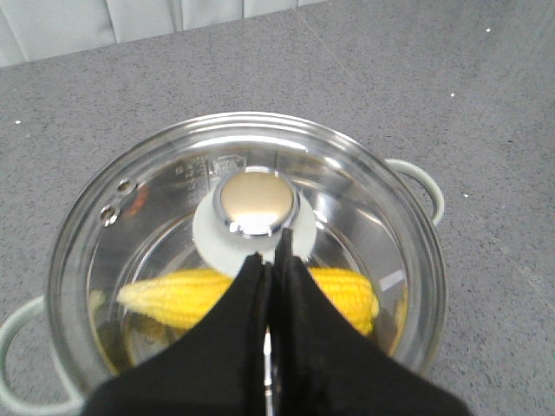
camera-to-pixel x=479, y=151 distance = 52.5 cm.
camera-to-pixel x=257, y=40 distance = 64.3 cm.
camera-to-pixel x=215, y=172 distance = 33.5 cm.
